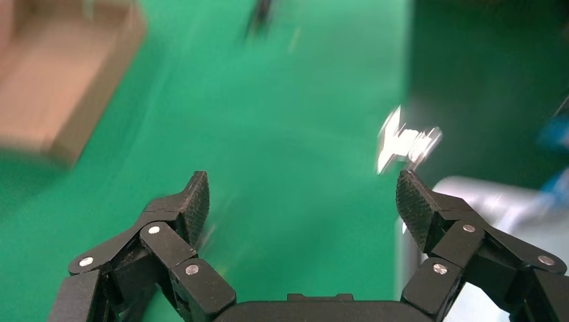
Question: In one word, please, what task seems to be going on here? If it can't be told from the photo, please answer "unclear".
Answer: Unclear

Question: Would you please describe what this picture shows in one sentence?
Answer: A blurry view past two open black gripper fingers shows a green surface with an open brown box at the upper left, a small shiny metallic or clear object near the middle right, and a whitish container at the lower right.

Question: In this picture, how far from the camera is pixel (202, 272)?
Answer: It's roughly 0.085 m from the lens.

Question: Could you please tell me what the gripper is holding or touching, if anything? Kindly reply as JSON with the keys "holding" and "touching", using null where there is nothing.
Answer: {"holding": null, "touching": null}

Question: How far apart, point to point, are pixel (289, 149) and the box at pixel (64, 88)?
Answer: That's roughly 0.286 m.

